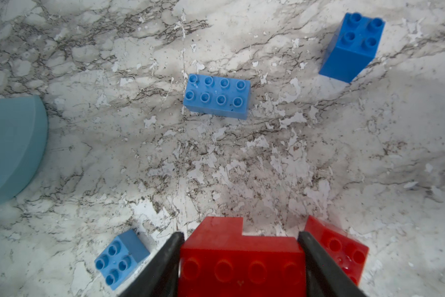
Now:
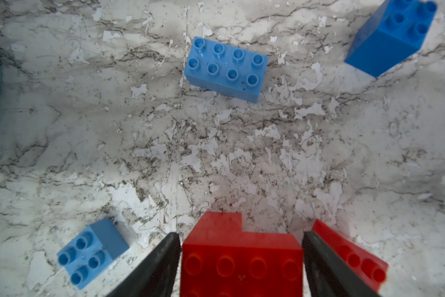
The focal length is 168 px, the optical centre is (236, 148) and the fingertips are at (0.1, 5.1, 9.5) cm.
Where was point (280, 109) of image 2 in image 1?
[267, 121]
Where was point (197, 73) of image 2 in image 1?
[193, 102]
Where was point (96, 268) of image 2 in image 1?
[124, 270]
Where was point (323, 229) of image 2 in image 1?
[315, 224]
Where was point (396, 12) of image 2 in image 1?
[348, 32]
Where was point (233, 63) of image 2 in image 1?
[221, 90]
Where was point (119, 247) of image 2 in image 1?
[141, 253]
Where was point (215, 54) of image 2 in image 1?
[206, 85]
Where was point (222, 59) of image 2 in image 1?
[213, 88]
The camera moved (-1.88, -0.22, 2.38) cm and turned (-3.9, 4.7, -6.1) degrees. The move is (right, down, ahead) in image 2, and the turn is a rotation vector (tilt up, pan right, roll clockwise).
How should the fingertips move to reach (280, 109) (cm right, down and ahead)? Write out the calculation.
In image 1: (267, 121)
Lens distortion: small
Without the rotation = (267, 121) rotated by (3.9, -4.7, 6.1) degrees = (257, 112)
Parallax in x = 257 − 280 = -23 px
Pixels from centre = 257 − 236 = 21 px
Depth = (focal length × move right − pixels from centre × move ahead) / parallax = (168 × (-1.88) − 21 × 2.38) / (-23) = (-315.84 − 49.98) / (-23) = -365.82 / (-23) = 15.9 cm
Right of the camera ≈ 4.2 cm
Down from the camera ≈ -3.5 cm
From the fingertips = (right, down, depth) − fingertips = (4.2, -3.5, 15.9) − (0.1, 5.1, 9.5) = (4.1, -8.6, 6.4) cm
Would closing now pinch that exact spot? no
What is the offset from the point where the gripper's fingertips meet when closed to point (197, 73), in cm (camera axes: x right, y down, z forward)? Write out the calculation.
In image 1: (193, 102)
Lens distortion: small
Without the rotation = (193, 102) rotated by (3.9, -4.7, 6.1) degrees = (183, 83)
Parallax in x = 183 − 197 = -14 px
Pixels from centre = 183 − 236 = -53 px
Depth = (focal length × move right − pixels from centre × move ahead) / parallax = (168 × (-1.88) − (-53) × 2.38) / (-14) = (-315.84 − (-126.14)) / (-14) = -189.7 / (-14) = 13.5 cm
Right of the camera ≈ -3.2 cm
Down from the camera ≈ -5.7 cm
From the fingertips = (right, down, depth) − fingertips = (-3.2, -5.7, 13.5) − (0.1, 5.1, 9.5) = (-3.3, -10.8, 4.0) cm
Would closing now pinch that exact spot? no
